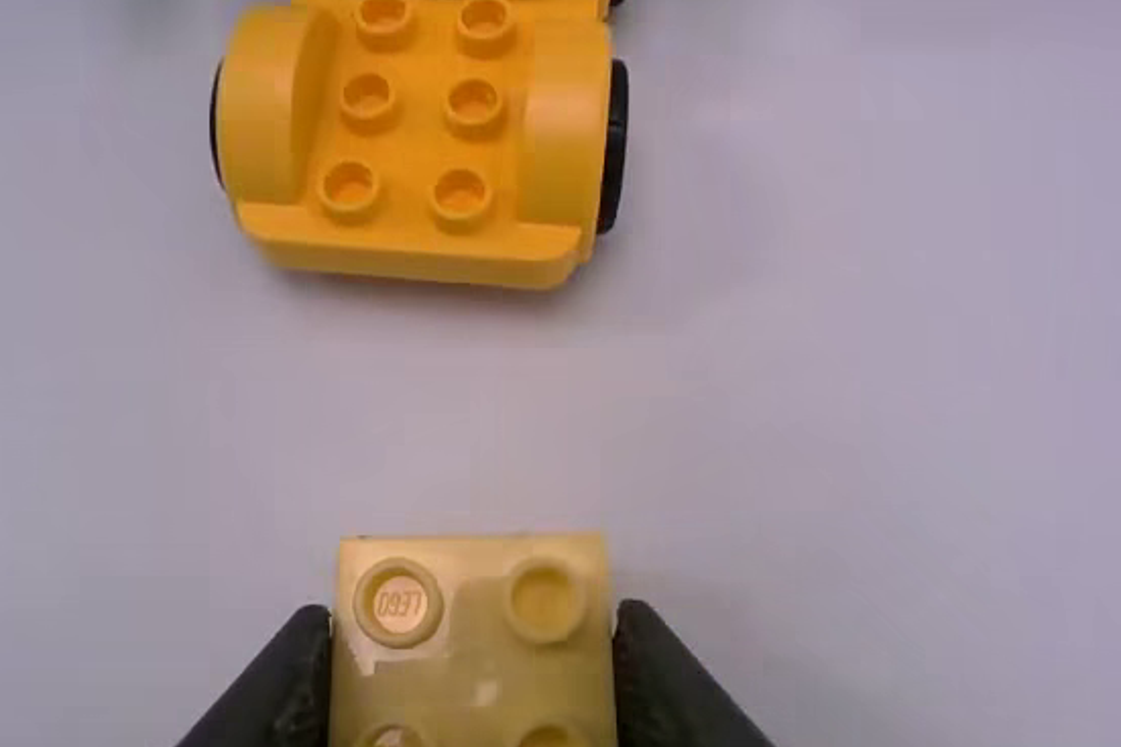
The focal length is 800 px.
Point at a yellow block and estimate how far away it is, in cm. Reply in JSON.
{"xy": [409, 135], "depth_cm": 12.0}
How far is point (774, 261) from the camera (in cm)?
13.4
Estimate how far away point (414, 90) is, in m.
0.123
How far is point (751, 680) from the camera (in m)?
0.111
